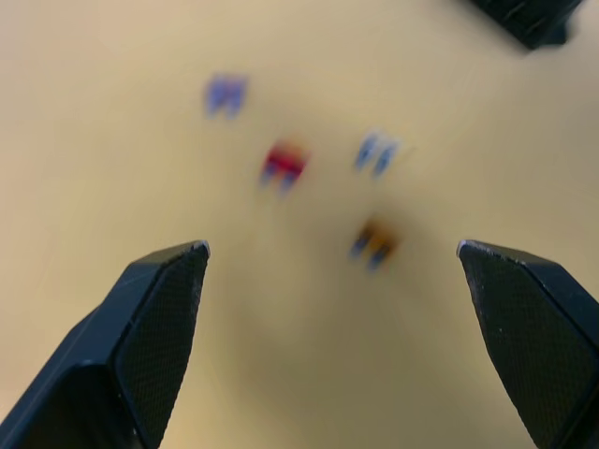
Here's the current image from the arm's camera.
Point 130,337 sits 6.0 centimetres from the camera.
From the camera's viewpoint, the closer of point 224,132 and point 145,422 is point 145,422.
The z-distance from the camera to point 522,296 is 7.5 centimetres.
